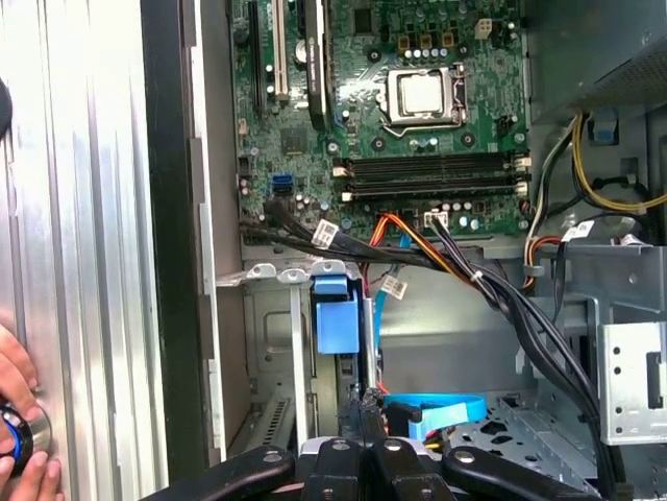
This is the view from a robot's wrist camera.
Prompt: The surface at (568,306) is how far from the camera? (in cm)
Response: Somewhere near 35.4 centimeters.

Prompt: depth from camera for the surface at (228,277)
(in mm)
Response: 232 millimeters.

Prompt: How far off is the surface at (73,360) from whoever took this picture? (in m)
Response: Approximately 0.373 meters.

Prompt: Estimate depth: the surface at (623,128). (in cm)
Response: 35.5 centimeters, roughly.

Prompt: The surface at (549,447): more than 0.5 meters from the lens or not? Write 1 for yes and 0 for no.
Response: 0

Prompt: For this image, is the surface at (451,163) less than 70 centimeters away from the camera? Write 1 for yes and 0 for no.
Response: 1

